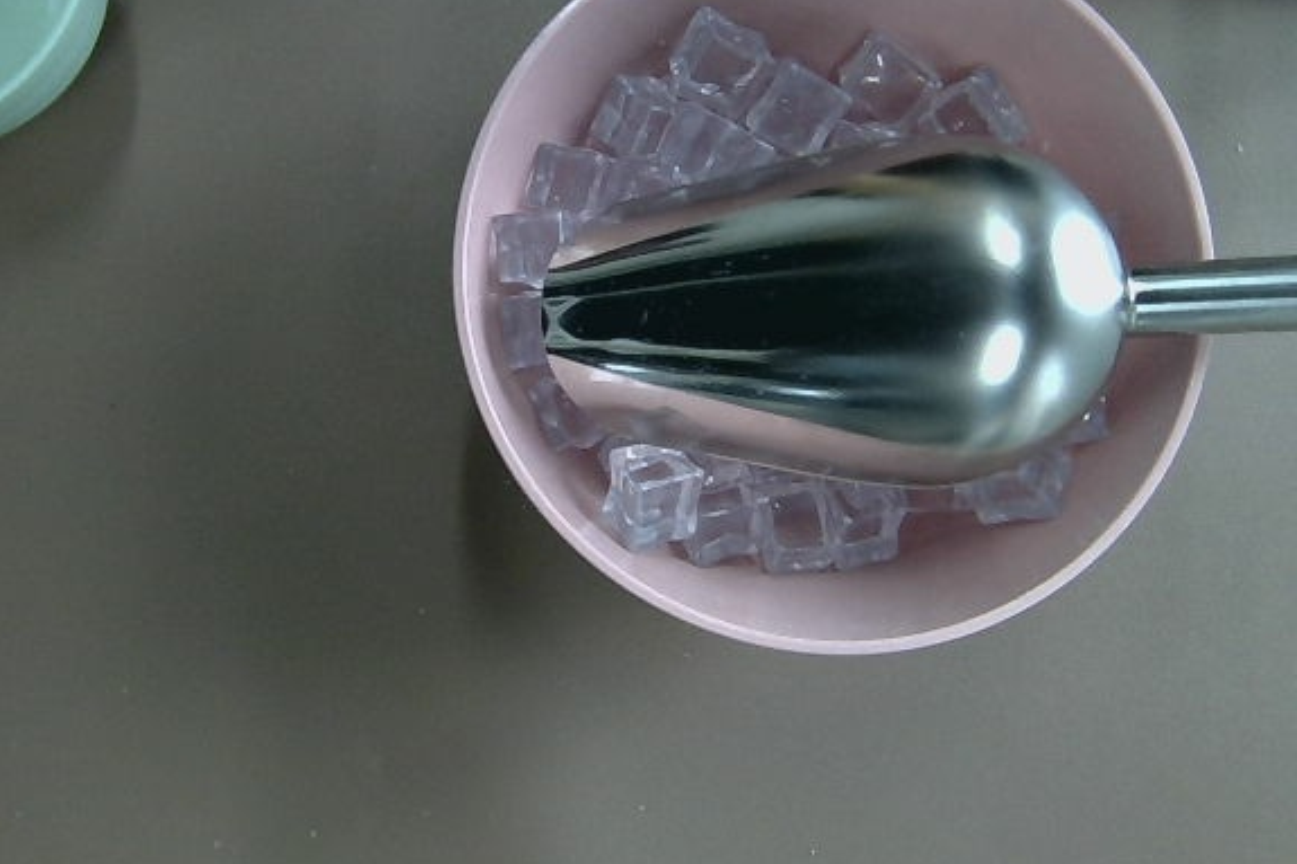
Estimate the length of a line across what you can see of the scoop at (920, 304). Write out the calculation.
Physical size ~ 8.9 cm
Edges: (908, 146), (935, 483)
Size in pixels = sqrt((935 - 908)**2 + (483 - 146)**2) = 338 px
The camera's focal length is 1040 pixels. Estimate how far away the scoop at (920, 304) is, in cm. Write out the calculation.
Distance = focal length * physical size / size in pixels = 1040 * 8.9 / 338 = 27.4 cm
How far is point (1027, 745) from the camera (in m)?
0.359
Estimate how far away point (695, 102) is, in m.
0.317
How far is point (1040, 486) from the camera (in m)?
0.297
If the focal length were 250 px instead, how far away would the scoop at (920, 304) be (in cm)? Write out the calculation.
Distance = focal length * physical size / size in pixels = 250 * 8.9 / 338 = 6.6 cm
